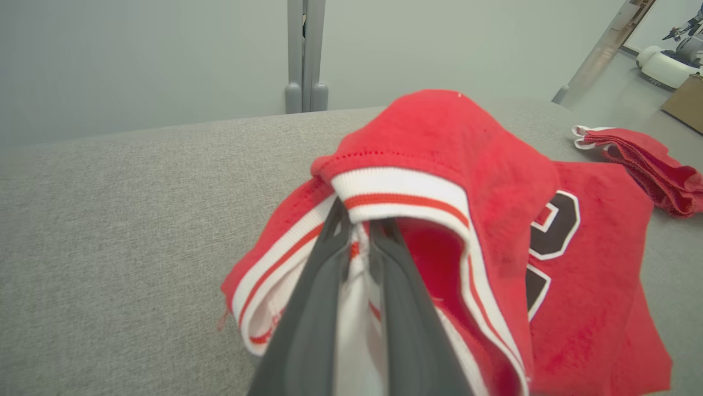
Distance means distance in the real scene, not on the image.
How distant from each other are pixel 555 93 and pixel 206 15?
1173 mm

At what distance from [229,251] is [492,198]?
6.36 inches

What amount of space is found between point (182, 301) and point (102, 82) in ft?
1.826

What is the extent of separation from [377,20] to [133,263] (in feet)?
2.101

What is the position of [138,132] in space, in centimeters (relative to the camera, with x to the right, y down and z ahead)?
(-22.8, -6.0, 28.0)

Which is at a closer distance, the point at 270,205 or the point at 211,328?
the point at 211,328

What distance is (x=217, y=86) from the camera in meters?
0.570

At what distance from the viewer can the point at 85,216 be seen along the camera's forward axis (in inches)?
7.14

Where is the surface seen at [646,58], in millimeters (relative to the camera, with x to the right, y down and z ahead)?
(2844, -1256, 2394)

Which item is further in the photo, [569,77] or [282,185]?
[569,77]

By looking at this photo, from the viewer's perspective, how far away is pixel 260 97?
628 mm

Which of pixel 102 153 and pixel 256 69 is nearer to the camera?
pixel 102 153

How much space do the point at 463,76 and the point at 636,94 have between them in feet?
7.547

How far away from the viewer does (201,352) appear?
0.138 metres

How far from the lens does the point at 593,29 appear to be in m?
0.831

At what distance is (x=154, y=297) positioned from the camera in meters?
0.153

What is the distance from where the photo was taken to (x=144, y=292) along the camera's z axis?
153mm

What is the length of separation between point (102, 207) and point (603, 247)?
34.0cm

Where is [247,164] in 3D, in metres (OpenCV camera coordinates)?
(-0.094, -0.023, 0.244)

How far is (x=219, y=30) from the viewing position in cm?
50.1

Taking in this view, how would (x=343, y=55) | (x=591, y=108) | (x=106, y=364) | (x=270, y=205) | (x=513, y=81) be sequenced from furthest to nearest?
1. (x=591, y=108)
2. (x=513, y=81)
3. (x=343, y=55)
4. (x=270, y=205)
5. (x=106, y=364)

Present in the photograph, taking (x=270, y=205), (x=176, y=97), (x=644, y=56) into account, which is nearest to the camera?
(x=270, y=205)

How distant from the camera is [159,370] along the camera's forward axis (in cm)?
13.0
